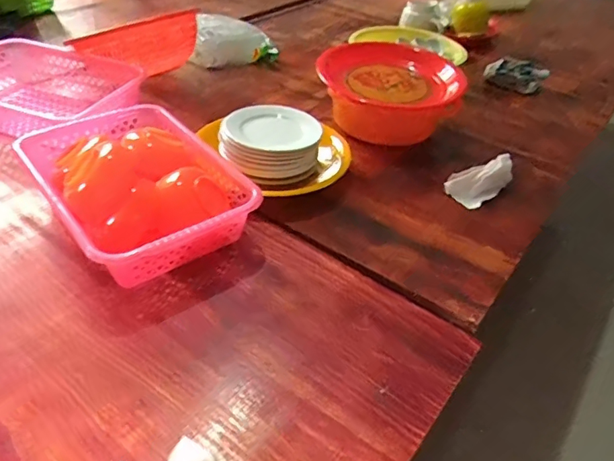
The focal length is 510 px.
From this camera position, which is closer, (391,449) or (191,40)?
(391,449)

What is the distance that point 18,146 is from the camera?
67.2cm

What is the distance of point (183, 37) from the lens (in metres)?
1.047

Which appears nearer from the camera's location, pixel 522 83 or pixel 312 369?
pixel 312 369

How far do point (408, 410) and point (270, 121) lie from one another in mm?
461

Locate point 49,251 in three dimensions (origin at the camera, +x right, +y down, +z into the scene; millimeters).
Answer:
(-322, 26, 642)

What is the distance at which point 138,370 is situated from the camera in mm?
517

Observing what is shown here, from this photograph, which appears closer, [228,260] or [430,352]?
[430,352]

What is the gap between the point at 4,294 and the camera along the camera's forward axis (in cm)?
58.3

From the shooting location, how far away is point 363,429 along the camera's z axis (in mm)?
484

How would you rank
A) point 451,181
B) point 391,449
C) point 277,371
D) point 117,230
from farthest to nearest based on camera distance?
point 451,181 → point 117,230 → point 277,371 → point 391,449

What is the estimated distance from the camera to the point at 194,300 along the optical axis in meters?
0.593

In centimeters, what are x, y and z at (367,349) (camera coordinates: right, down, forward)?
(6.6, 13.0, 56.4)

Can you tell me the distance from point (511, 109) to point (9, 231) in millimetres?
961

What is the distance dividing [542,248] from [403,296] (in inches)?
12.10

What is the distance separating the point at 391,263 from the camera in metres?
0.659

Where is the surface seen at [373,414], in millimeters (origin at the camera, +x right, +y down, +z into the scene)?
(65, 178, 497)

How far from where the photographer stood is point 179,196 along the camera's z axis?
61.2 centimetres

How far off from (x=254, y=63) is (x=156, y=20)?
0.758 ft

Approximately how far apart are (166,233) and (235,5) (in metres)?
1.015

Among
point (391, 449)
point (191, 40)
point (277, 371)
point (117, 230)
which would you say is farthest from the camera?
point (191, 40)

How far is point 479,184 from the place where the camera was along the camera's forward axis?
2.620 feet

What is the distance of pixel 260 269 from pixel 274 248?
1.59 inches
